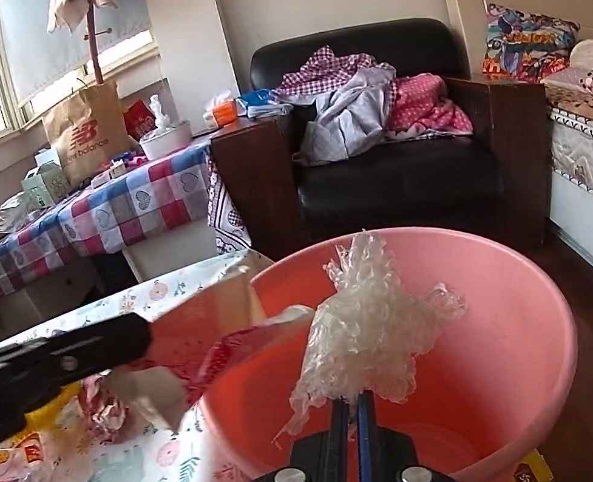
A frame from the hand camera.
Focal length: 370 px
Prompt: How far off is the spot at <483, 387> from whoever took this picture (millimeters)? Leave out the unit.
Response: 276

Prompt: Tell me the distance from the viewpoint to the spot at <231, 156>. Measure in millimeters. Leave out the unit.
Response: 940

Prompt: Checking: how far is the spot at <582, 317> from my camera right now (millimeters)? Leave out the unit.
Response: 738

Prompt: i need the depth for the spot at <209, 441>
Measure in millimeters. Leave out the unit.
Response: 194

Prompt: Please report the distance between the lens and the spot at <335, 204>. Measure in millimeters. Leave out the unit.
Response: 958

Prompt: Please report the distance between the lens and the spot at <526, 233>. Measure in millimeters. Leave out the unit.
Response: 990

